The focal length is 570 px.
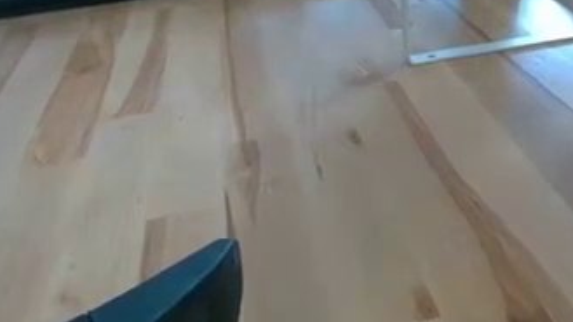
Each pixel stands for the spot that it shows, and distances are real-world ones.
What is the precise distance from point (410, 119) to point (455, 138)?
0.121 feet

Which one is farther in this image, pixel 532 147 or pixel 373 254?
pixel 532 147

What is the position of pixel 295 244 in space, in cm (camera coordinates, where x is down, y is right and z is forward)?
(4.2, 0.5, 28.6)

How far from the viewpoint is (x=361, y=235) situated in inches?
11.18

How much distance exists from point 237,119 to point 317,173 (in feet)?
0.29

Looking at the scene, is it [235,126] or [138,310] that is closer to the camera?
[138,310]

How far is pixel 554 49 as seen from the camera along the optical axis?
423 mm

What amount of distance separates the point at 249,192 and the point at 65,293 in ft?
0.34

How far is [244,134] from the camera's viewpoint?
38.1 cm

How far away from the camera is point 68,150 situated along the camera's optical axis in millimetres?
397

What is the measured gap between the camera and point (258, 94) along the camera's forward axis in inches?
16.74

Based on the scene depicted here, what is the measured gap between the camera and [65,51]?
54.4 centimetres

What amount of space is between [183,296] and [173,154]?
0.974 ft

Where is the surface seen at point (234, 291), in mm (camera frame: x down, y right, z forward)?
(23, -9, 103)

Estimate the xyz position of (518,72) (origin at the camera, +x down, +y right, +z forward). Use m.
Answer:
(-0.066, 0.170, 0.400)

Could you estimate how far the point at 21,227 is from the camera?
33.4cm

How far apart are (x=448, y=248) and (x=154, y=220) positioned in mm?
157

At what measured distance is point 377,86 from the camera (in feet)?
1.35

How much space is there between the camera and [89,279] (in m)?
0.29

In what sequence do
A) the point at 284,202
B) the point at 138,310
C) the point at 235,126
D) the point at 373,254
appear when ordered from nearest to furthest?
the point at 138,310
the point at 373,254
the point at 284,202
the point at 235,126

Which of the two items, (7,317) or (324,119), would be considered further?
(324,119)

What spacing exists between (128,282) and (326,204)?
0.344ft

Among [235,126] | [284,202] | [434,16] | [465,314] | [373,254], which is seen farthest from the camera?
[434,16]
